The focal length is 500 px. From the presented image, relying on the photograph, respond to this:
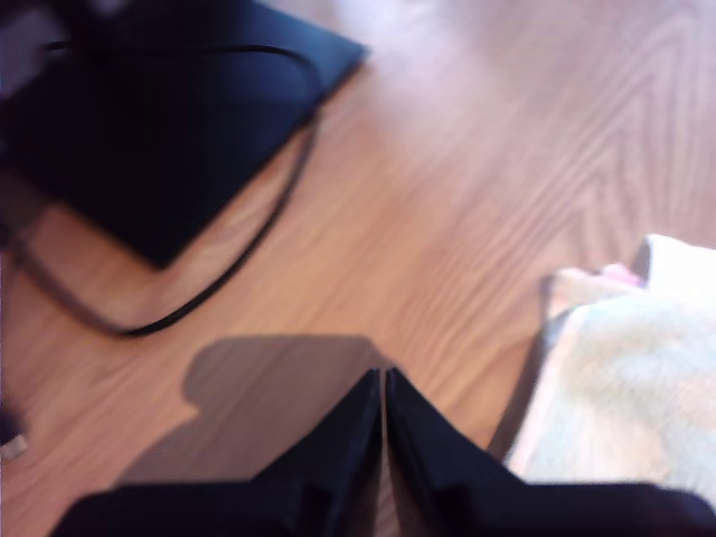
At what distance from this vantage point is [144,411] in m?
0.220

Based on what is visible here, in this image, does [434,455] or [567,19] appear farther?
[567,19]

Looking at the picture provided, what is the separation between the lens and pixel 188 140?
284 mm

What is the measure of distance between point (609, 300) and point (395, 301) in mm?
88

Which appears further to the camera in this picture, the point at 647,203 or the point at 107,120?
the point at 107,120

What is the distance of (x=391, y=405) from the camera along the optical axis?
0.109m

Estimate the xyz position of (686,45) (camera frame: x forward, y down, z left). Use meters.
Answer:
(0.285, -0.129, -0.181)

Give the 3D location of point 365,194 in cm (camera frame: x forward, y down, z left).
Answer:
(26.3, -4.2, 0.0)

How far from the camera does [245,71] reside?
0.307m

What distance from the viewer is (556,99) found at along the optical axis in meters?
0.278

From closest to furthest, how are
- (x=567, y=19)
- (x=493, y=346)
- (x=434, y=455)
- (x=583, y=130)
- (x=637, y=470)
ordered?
(x=434, y=455)
(x=637, y=470)
(x=493, y=346)
(x=583, y=130)
(x=567, y=19)

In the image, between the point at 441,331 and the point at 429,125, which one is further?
the point at 429,125

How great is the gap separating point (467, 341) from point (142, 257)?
163 millimetres

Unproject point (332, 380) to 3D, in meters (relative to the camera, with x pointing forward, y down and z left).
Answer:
(0.217, 0.046, 0.014)

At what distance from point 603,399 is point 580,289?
0.177 ft

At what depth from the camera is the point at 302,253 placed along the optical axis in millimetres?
250

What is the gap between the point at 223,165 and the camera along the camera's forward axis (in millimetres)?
275

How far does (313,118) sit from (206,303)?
0.125 m

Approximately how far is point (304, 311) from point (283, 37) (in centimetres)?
18.7

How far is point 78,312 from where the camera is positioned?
24.8 cm

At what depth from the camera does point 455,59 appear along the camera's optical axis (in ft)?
0.991

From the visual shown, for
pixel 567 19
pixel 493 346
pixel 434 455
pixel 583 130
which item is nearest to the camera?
pixel 434 455

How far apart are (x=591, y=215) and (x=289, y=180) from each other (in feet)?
0.502
